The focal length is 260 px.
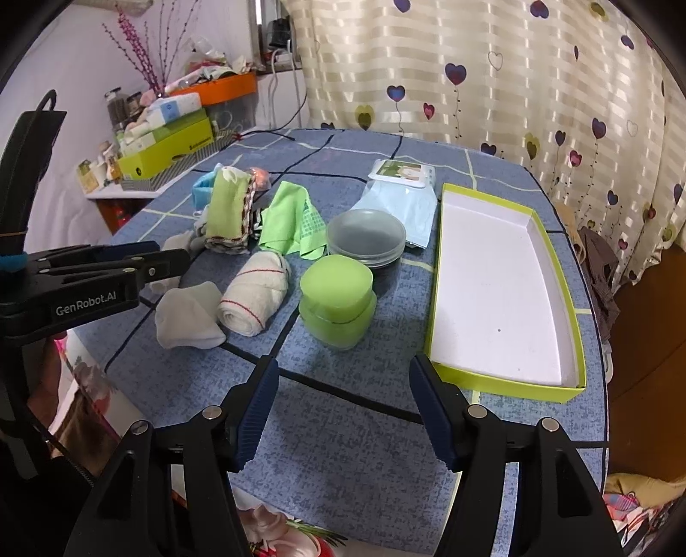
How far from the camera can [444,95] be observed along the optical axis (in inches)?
20.72

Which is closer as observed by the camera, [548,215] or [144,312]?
[144,312]

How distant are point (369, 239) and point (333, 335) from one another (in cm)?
8.6

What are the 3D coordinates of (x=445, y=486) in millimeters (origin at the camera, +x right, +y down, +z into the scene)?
(72, 137, 136)

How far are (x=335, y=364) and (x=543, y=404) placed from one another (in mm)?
190

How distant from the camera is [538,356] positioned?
194 mm

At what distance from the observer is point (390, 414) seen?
0.574 ft

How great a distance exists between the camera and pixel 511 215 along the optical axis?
32.6 cm

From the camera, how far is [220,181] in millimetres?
279

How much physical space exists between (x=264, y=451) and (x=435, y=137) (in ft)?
2.547

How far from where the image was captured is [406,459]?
15.3 cm

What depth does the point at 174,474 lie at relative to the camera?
13.5 cm

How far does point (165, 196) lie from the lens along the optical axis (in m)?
0.430

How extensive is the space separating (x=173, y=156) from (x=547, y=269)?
83.5 cm

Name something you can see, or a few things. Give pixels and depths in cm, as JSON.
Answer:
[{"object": "lime-edged tray", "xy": [501, 291], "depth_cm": 24.7}]

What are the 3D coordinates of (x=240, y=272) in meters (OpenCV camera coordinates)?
(-0.090, -0.016, 0.220)

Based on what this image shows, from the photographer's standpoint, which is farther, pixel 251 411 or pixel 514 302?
pixel 514 302

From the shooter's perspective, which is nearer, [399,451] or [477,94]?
[399,451]
